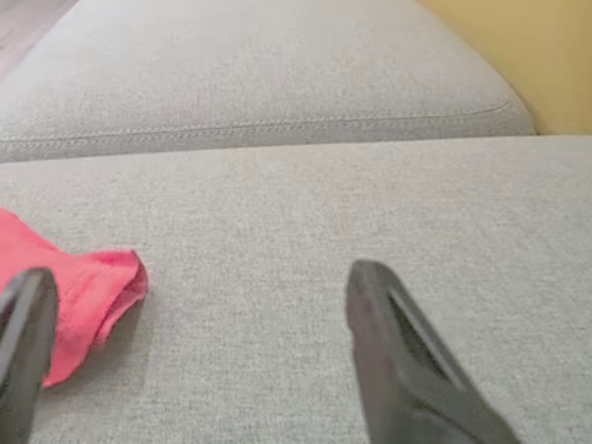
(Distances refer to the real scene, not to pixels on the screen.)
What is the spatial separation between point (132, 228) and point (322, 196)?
106mm

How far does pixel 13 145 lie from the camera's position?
629 millimetres

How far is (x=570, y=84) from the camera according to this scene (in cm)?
67.2

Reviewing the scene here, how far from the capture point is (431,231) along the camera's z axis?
362mm

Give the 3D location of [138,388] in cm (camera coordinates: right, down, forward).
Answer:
(-5.7, 6.1, 25.4)

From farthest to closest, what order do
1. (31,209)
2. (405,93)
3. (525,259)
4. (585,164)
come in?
(405,93), (585,164), (31,209), (525,259)

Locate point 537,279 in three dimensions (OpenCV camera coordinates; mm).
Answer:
(103, 25, 325)

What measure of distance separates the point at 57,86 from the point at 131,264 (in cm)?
45.3

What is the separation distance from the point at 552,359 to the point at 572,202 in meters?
0.14

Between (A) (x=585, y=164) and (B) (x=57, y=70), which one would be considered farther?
(B) (x=57, y=70)

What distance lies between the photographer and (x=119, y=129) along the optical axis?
25.02 inches

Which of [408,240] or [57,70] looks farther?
[57,70]

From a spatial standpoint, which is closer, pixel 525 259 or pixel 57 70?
pixel 525 259

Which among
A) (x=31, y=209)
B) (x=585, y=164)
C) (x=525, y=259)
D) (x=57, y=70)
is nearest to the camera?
(x=525, y=259)

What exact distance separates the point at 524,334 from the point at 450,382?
216 mm

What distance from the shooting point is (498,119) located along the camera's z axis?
2.220ft

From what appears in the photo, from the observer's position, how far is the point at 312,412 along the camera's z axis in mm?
248

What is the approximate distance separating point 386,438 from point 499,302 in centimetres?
23.1

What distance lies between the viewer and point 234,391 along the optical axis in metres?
0.26

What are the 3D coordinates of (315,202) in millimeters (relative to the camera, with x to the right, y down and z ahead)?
(10, -10, 389)

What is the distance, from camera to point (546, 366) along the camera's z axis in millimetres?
274

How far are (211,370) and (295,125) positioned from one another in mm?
413

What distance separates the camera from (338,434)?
0.24m
